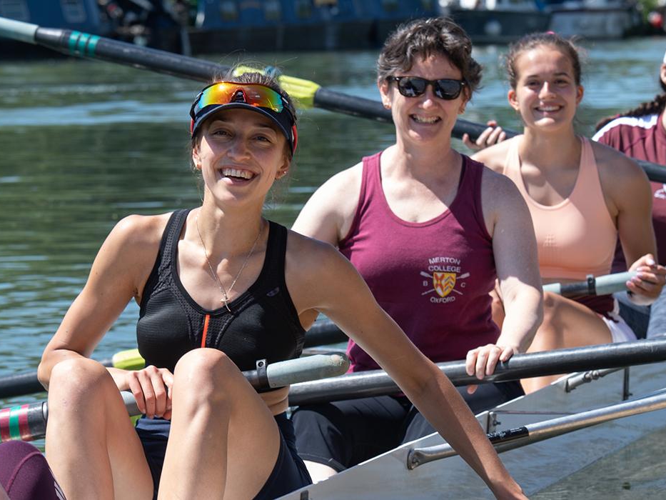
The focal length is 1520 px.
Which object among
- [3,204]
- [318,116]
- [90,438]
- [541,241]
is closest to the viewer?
[90,438]

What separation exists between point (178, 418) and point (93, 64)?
3586 centimetres

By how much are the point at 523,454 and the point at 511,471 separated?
75 mm

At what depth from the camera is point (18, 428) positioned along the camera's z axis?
3.63 metres

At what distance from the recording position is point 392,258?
14.9 feet

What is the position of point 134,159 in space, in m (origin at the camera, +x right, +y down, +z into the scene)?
(-2.19, -1.00, 16.69)

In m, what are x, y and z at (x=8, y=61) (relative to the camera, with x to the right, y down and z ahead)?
(-8.34, -4.84, 38.81)

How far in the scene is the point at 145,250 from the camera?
368 cm

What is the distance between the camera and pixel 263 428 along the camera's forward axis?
3499 millimetres

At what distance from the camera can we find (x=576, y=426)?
183 inches

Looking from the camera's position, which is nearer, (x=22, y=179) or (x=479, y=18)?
(x=22, y=179)

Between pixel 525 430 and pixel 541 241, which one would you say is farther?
pixel 541 241

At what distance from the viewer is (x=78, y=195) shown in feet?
44.8

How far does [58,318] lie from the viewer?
327 inches

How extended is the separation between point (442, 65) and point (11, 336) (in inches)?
160

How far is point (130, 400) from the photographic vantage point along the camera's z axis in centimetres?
359

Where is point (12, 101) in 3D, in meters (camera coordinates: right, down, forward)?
(-5.42, -2.50, 25.47)

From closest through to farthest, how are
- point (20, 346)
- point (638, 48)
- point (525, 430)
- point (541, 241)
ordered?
point (525, 430)
point (541, 241)
point (20, 346)
point (638, 48)

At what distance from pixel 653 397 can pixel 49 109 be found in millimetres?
20113

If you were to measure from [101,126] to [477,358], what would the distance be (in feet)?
57.2

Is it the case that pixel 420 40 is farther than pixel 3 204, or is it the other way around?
pixel 3 204

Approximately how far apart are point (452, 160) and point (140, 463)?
154cm

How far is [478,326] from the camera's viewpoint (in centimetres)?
467
